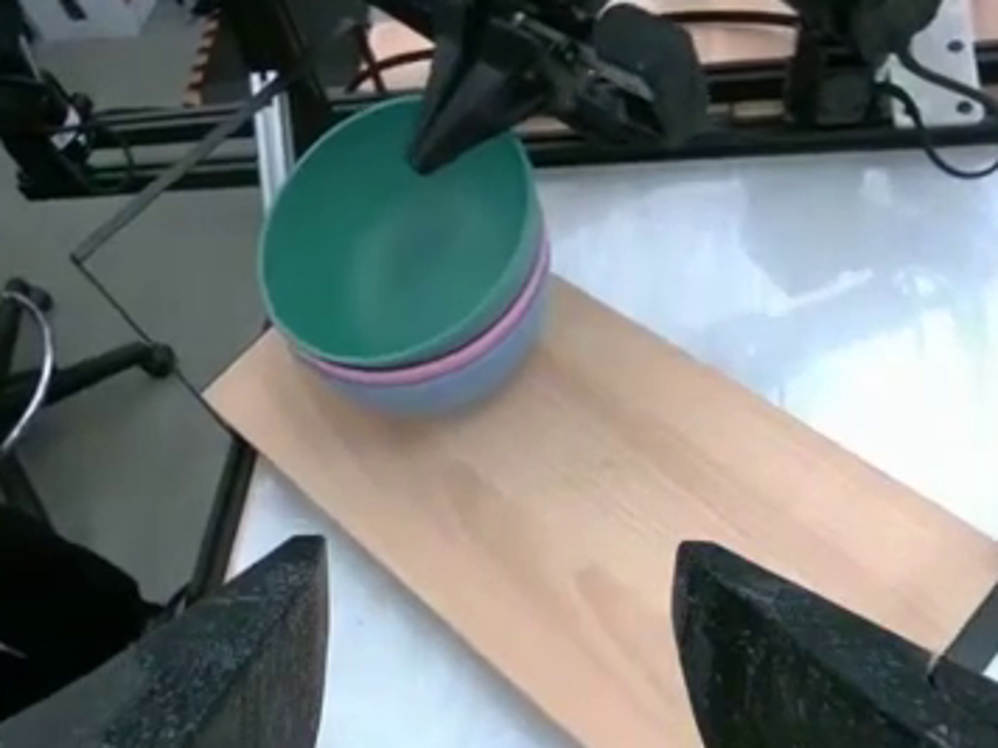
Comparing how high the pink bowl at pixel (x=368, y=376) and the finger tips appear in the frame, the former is higher.
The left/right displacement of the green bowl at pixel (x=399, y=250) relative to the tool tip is 2.3 cm to the left.
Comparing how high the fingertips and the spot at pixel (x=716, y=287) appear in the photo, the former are lower.
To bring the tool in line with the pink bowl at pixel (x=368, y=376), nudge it left.
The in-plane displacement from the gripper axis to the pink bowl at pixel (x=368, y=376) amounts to 3.6 cm to the left and 7.8 cm down.
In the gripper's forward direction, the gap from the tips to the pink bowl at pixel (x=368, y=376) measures 32.8 cm.
